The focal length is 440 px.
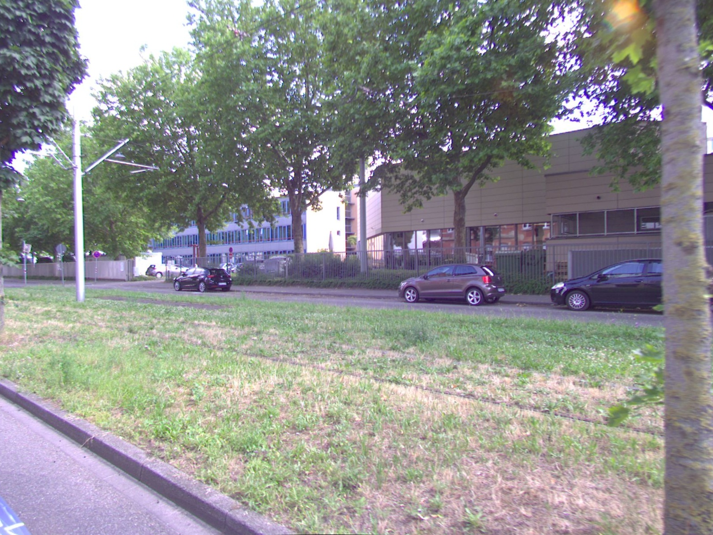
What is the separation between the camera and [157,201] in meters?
33.0

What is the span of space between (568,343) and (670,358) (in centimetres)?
161

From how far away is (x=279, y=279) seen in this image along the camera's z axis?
28.7 meters

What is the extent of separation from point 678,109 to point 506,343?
581 cm

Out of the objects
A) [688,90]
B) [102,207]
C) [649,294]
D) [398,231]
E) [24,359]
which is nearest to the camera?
[688,90]

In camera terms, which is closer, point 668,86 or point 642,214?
point 668,86

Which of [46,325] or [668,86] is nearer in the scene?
[668,86]

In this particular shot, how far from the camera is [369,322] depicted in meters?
10.6

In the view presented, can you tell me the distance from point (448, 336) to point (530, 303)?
9256 millimetres

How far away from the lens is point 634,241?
62.5 feet

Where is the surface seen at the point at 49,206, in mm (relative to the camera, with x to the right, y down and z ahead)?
(-27153, -5233, 37753)

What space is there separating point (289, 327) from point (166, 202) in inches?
1095

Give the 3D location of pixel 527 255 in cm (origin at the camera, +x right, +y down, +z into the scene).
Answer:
(824, -55, 2202)

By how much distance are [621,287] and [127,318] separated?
44.4 feet

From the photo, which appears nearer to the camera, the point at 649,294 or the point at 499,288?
the point at 649,294

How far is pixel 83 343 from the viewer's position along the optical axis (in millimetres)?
7514

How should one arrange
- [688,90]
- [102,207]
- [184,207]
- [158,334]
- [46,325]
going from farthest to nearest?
1. [102,207]
2. [184,207]
3. [46,325]
4. [158,334]
5. [688,90]

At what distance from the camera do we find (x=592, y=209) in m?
20.0

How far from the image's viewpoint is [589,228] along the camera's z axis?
24.1 meters

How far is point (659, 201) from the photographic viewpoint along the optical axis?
18.6 m

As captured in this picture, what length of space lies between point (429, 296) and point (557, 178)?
9.31m

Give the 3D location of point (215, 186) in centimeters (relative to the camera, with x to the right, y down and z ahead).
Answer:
(-1013, -564, 3143)

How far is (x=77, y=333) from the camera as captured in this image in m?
9.08
